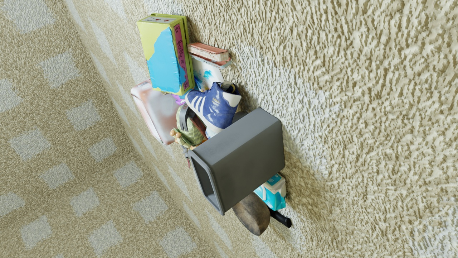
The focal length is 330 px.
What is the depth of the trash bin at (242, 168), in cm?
83.9
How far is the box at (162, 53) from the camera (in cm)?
96.4
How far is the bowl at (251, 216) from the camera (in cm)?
115.2
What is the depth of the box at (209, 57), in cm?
87.5
